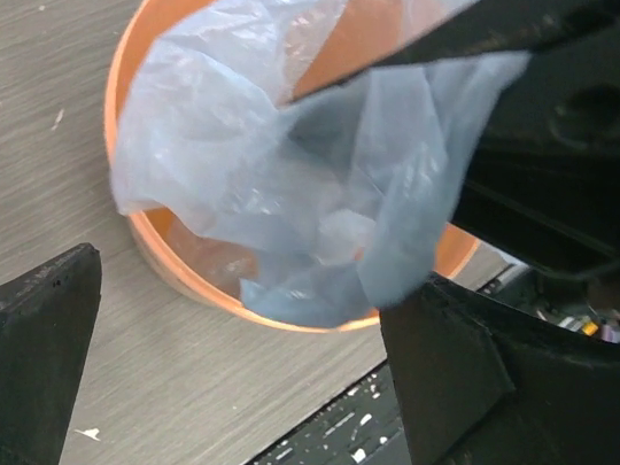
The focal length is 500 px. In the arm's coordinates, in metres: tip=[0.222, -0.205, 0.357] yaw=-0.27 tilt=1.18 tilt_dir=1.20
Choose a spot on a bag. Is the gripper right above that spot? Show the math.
Bag: pixel (307, 231)
Going straight down, the gripper lands at: (236, 258)
Gap right in the image: about 0.009 m
Gap up in the image: about 0.001 m
Image right, in the arm's axes = (cos(yaw), sin(yaw)) = (cos(-0.27), sin(-0.27)) = (0.964, -0.267)
Image up, in the arm's axes = (-sin(yaw), cos(yaw)) = (0.267, 0.964)
Move = gap right * image right + gap up * image up = 0.009 * (0.964, -0.267) + 0.001 * (0.267, 0.964) = (0.009, -0.001) m
Target = tip + move = (0.222, -0.205) + (0.009, -0.001) = (0.231, -0.206) m
Length of the move = sqrt(0.009^2 + (-0.001)^2) = 0.009 m
Lined up (within 0.02 m)? 0.009 < 0.02, so yes
